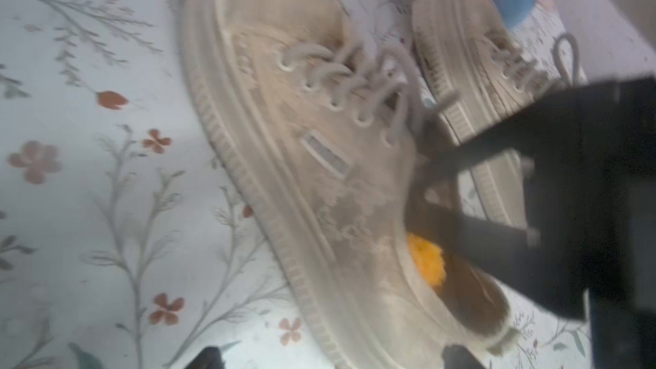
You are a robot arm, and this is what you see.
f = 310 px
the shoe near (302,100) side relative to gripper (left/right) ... Left.
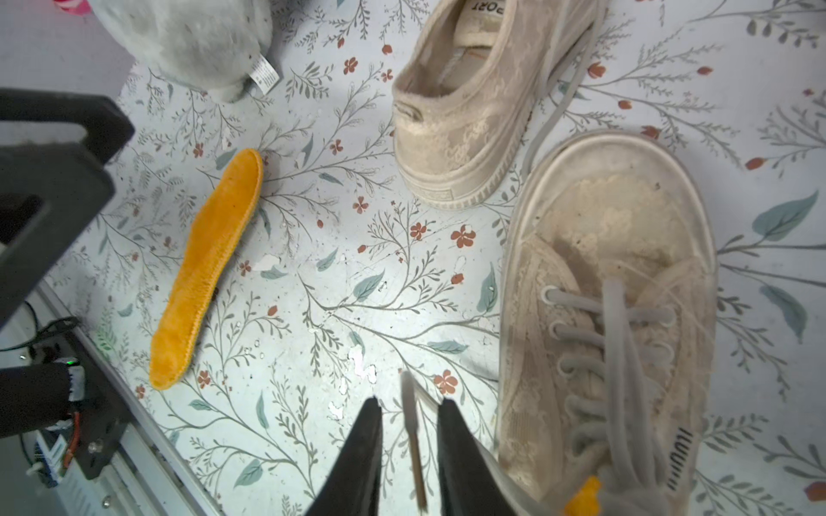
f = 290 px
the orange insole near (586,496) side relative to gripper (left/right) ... Right.
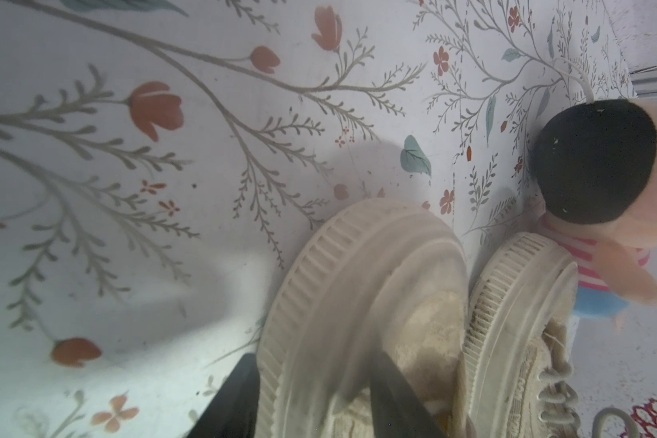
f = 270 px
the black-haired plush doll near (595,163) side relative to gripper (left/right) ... Right.
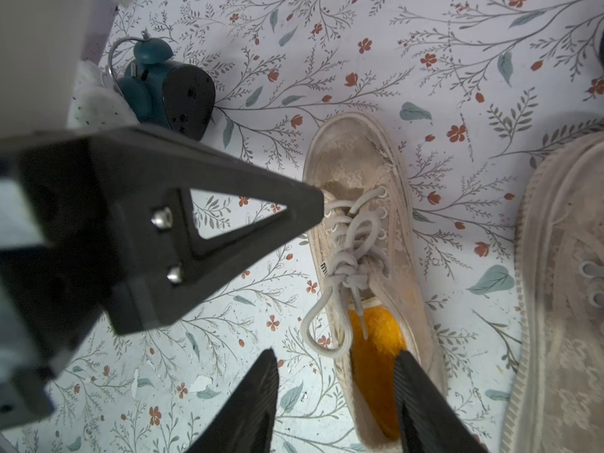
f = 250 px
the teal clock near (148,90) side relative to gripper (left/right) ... Left.
